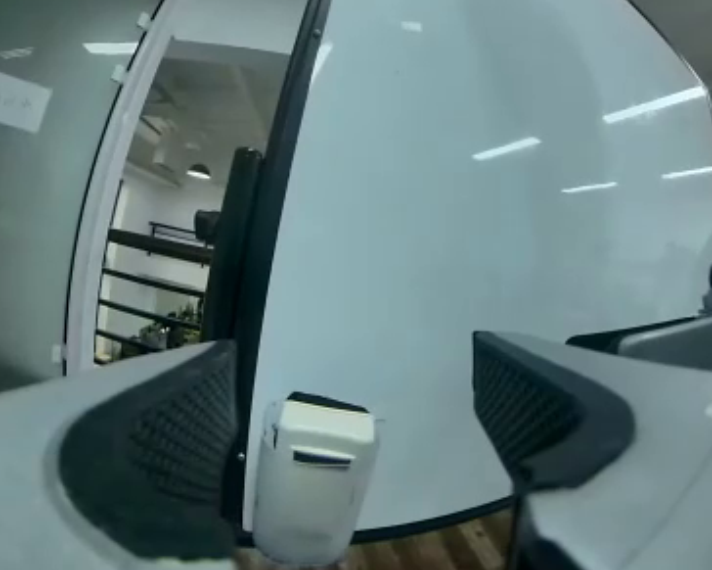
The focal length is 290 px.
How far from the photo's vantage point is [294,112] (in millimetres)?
187

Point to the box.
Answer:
[300, 506]

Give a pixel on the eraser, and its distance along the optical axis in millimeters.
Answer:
(323, 427), 159 millimeters

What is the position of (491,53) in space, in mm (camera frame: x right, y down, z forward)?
(147, -229, 227)

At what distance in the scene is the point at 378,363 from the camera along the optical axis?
0.237 meters

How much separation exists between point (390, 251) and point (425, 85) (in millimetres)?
151

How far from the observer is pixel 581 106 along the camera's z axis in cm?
26.9

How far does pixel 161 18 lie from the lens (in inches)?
38.10

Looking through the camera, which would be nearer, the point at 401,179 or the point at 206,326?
the point at 206,326

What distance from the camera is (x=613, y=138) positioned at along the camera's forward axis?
0.291 m

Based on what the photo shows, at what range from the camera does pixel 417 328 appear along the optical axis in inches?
9.53

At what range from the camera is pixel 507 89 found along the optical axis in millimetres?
237

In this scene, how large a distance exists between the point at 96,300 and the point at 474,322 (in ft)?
5.861

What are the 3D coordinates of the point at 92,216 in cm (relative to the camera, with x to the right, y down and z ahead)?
(-127.5, -25.2, 111.6)

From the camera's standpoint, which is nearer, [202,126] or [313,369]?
[313,369]

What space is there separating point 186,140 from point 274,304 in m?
3.802

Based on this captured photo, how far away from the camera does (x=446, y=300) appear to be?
0.246m

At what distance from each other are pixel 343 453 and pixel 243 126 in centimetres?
359.2
